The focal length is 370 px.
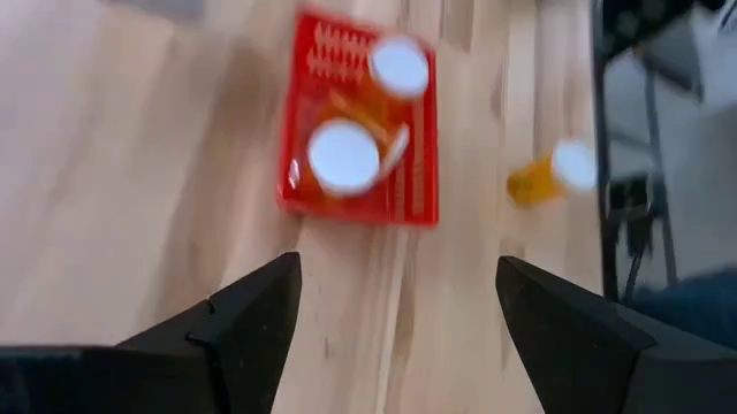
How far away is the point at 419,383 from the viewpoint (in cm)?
28.7

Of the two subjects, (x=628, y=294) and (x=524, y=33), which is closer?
(x=628, y=294)

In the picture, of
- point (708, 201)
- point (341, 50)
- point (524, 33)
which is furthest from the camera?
point (708, 201)

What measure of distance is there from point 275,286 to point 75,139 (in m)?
0.240

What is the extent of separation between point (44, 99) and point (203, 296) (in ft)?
0.540

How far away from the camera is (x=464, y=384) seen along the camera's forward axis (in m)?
0.301

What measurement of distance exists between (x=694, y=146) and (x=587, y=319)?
282.8 centimetres

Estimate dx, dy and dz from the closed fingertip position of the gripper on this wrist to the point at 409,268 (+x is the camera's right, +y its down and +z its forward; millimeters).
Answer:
(22, 29, 199)

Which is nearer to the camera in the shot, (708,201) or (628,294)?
(628,294)

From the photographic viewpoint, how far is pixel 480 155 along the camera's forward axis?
1.209ft

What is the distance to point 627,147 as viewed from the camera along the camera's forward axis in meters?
1.914

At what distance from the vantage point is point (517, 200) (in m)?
0.369

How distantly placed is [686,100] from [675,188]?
700 mm

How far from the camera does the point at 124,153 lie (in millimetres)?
251

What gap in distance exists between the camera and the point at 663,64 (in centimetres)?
219.6

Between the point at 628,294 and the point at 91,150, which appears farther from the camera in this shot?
the point at 628,294

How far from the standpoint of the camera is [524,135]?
39.9cm

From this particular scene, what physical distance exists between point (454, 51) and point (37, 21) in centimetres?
34.6

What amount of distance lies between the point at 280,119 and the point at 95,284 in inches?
6.68

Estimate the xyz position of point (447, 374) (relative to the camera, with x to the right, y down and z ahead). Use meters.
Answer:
(0.061, 0.132, 0.298)

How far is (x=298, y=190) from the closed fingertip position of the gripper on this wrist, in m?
0.174

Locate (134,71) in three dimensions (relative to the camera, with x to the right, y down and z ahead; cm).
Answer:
(-17.1, -10.0, 26.6)

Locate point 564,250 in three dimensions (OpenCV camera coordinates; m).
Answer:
(0.198, 0.041, 0.379)

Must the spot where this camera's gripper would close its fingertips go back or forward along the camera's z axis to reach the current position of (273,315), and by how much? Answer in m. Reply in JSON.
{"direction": "back", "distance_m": 0.023}

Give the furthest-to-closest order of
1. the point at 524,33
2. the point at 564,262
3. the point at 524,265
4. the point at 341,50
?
the point at 524,33 → the point at 564,262 → the point at 341,50 → the point at 524,265

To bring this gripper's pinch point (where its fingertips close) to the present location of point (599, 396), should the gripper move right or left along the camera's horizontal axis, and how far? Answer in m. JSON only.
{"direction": "right", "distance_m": 0.033}

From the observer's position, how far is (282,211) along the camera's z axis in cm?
28.1
